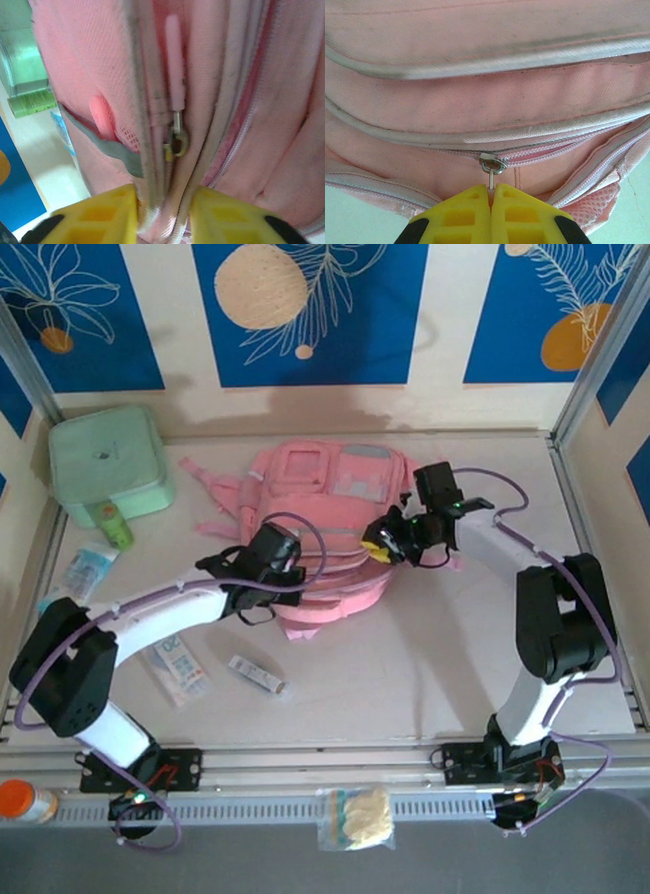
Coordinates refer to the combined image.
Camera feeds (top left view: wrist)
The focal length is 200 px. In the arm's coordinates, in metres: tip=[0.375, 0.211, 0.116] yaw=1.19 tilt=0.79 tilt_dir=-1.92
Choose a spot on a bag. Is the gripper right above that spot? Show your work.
Bag: at (203, 76)
Spot straight below the gripper: (164, 193)
Error right in the picture ≈ 0.013 m
Error up in the picture ≈ 0.057 m
Picture right, in the arm's axes = (cos(yaw), sin(yaw)) = (cos(1.19), sin(1.19)) = (0.372, 0.928)
Picture up, in the arm's axes = (-sin(yaw), cos(yaw)) = (-0.928, 0.372)
Move = error right * picture right + error up * picture up = 0.013 * (0.372, 0.928) + 0.057 * (-0.928, 0.372) = (-0.048, 0.033) m
Target = tip + move = (0.375, 0.211) + (-0.048, 0.033) = (0.327, 0.244) m
Distance to move = sqrt((-0.048)^2 + 0.033^2) = 0.058 m
Lined up (within 0.02 m)? 0.058 >= 0.02, so no
